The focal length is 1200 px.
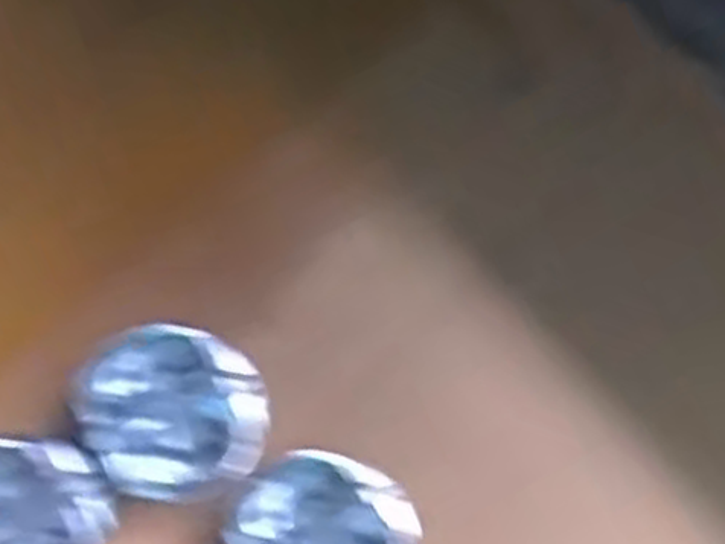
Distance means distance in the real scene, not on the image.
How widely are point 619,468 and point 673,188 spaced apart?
0.156 metres

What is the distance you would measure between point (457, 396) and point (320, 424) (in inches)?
3.01

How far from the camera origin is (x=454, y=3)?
69.8 cm

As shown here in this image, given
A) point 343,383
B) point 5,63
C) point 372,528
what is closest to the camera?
point 372,528

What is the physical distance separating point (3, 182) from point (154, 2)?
0.151 meters

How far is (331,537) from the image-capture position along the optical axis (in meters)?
0.614

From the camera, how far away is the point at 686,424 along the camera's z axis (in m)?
0.646

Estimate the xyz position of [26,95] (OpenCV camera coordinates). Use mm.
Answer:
(-215, -113, 795)

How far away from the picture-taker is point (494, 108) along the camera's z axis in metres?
0.651

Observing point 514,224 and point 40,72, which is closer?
point 514,224

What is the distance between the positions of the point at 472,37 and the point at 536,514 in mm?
268

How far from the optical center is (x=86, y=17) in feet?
2.579

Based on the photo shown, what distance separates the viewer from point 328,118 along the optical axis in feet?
2.259

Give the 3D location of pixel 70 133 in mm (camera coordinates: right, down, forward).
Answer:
(-188, -89, 797)

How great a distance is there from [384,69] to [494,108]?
74 millimetres

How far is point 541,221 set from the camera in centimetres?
64.8

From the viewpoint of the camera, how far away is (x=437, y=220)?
2.141 ft

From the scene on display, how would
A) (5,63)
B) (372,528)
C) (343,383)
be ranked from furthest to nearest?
1. (5,63)
2. (343,383)
3. (372,528)

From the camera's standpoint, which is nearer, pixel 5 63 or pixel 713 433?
pixel 713 433

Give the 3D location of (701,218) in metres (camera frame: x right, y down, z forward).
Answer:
(0.180, -0.028, 0.630)

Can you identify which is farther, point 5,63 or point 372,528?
point 5,63

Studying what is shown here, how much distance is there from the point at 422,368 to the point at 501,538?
103 millimetres

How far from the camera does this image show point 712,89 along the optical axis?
1.976 ft
